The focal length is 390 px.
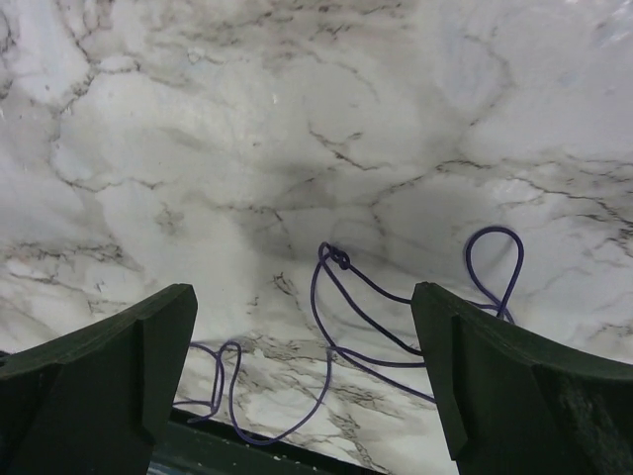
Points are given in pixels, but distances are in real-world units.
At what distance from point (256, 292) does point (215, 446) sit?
0.486 feet

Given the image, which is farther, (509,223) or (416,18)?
(509,223)

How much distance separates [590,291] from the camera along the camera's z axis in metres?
0.153

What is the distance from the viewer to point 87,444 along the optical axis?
80mm

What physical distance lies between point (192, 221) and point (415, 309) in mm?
107

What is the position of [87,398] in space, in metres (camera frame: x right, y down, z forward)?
(-0.048, 0.033, 0.080)

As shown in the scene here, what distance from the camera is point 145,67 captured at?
14.8 centimetres

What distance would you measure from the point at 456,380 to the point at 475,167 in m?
0.075

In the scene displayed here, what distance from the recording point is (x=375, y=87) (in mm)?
134

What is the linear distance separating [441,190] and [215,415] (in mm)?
201

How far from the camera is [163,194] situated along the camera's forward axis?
0.174 metres

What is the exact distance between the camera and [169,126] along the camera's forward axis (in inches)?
6.21

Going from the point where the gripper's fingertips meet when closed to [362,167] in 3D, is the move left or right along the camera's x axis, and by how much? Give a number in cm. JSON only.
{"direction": "right", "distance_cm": 2.3}

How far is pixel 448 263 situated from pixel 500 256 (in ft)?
0.066

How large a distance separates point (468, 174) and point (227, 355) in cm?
15.7

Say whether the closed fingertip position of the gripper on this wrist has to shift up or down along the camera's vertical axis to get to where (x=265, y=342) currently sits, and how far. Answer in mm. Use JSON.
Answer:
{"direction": "down", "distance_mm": 35}

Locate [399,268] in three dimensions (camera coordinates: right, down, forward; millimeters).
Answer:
(34, 12, 167)

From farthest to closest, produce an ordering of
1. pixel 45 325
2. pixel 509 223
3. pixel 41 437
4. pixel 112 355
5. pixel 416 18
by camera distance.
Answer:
pixel 45 325 → pixel 509 223 → pixel 416 18 → pixel 112 355 → pixel 41 437

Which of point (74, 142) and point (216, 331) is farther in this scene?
point (216, 331)

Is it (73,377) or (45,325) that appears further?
(45,325)

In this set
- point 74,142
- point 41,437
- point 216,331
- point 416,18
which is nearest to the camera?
point 41,437

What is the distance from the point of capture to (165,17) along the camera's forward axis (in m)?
0.138

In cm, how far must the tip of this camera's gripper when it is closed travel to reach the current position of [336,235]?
3.0

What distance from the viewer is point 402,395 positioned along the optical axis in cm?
20.3

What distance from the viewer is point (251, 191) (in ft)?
0.538

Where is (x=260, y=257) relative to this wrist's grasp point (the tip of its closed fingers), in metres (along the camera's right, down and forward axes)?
(-0.021, -0.011, 0.030)

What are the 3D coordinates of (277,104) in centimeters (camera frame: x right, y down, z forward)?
(-1.6, -5.0, 14.4)
